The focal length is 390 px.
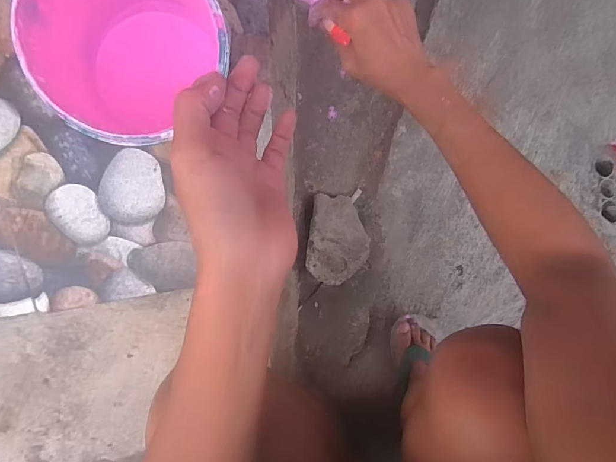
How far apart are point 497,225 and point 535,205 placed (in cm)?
3.6

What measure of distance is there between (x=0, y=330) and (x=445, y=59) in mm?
798

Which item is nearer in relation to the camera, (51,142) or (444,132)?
(444,132)

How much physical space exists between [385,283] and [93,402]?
1.547ft

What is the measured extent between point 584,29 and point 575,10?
38 mm

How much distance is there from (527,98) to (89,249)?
0.76 metres

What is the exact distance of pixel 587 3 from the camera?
717mm

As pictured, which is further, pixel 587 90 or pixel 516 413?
pixel 587 90

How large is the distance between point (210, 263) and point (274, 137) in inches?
4.46

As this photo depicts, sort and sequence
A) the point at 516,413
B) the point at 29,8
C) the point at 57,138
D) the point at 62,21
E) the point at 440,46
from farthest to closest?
the point at 440,46 > the point at 57,138 > the point at 62,21 > the point at 29,8 > the point at 516,413

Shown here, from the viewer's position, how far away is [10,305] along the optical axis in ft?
1.75

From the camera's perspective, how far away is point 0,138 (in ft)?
1.62

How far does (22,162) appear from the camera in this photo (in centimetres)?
50.3

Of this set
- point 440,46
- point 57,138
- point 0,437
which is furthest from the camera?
point 440,46

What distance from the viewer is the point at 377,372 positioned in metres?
0.64

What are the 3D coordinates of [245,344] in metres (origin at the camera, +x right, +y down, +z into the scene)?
(-0.034, 0.064, 0.222)

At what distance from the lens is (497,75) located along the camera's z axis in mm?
701

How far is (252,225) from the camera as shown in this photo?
204mm

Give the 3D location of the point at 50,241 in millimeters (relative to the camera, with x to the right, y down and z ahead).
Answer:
(-324, 14, 523)

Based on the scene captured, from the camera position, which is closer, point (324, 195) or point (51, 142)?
point (51, 142)

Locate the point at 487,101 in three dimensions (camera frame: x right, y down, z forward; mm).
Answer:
(327, -236, 698)

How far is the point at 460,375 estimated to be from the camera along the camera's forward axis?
0.24 m

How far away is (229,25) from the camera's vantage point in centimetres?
50.2
